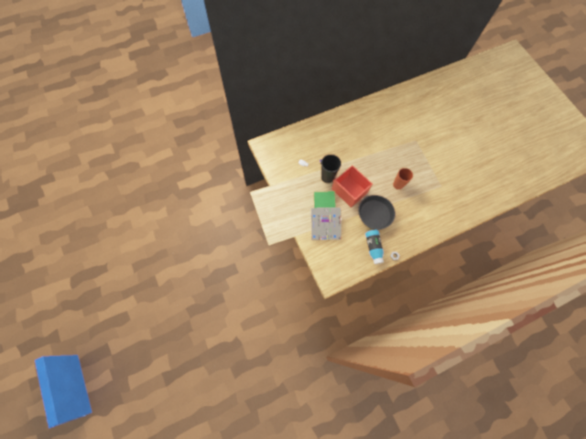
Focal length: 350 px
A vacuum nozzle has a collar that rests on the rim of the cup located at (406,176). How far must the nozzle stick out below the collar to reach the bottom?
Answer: 77 mm.
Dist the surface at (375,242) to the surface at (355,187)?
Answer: 229 mm.
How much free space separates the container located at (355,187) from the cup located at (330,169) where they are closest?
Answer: 11 mm.
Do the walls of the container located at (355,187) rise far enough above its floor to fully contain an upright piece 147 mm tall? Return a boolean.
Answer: False
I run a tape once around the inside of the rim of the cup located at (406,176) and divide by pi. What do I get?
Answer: 49 mm.
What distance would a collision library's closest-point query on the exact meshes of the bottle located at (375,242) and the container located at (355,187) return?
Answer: 108 mm.
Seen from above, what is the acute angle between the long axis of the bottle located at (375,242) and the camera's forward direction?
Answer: 13°.
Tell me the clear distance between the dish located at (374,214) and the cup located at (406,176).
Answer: 63 mm.
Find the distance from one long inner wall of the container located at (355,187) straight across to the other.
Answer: 82 mm.
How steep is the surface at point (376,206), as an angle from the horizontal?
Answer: 1°.
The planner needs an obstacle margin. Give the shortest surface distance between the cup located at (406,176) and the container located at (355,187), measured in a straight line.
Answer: 90 mm.
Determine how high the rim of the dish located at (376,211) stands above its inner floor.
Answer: 23 mm.
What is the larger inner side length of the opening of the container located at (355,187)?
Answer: 92 mm.
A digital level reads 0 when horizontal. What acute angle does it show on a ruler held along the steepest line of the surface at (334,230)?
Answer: 18°.
